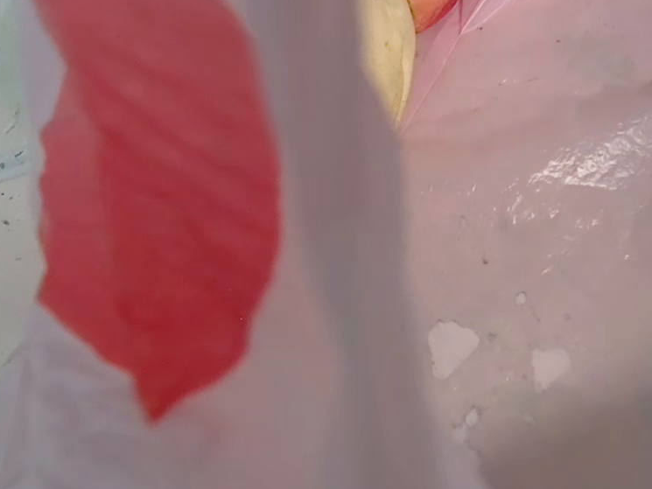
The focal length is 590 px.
[request] please estimate depth for point (6, 172)
A. 28.3 centimetres B. 19.1 centimetres
[reply] A
[request] Point (620, 452) or point (432, 17), farther from camera?
A. point (620, 452) B. point (432, 17)
[reply] B
[request] Tell me the distance from the viewpoint to point (588, 133).
A. 15.9 centimetres B. 22.6 centimetres C. 11.2 centimetres
[reply] B
[request] Find the depth of point (582, 116).
A. 7.1 centimetres B. 41.1 centimetres C. 22.9 centimetres D. 12.8 centimetres
[reply] C
[request] What is the true 3D distance from point (631, 5) to point (432, 17)?
A. 4.6 centimetres B. 8.9 centimetres
[reply] B
[request] What's the length of the vector from point (6, 172) to point (588, 133)?
A. 25.7 centimetres B. 149.6 centimetres C. 46.3 centimetres D. 83.2 centimetres
[reply] A
